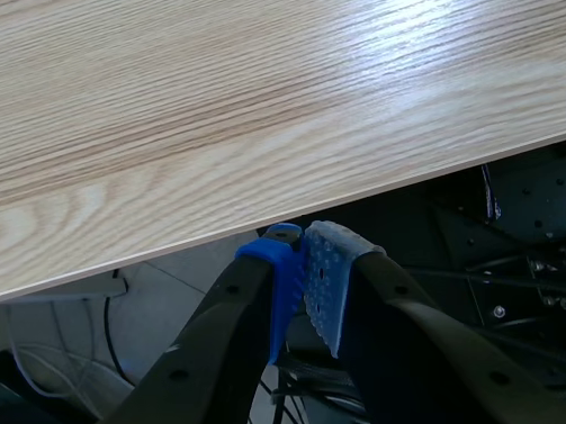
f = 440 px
* **the spot at pixel (135, 190) depth from viewpoint:** 7.1 in
* **distance from camera to the spot at pixel (464, 360):** 2.7 in
* **camera depth of the spot at pixel (101, 403):** 36.6 in
* **camera depth of the spot at pixel (205, 212):** 7.0 in
* **the spot at pixel (551, 171) or the spot at pixel (172, 279) nearer camera:** the spot at pixel (551, 171)
